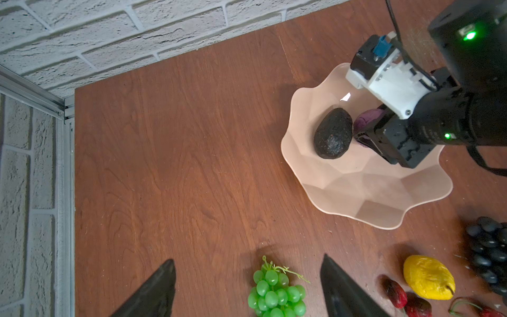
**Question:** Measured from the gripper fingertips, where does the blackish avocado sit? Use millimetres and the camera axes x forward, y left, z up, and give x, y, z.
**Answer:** (198, -138, 97)

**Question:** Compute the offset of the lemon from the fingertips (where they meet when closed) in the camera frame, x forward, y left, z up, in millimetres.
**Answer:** (151, -248, -94)

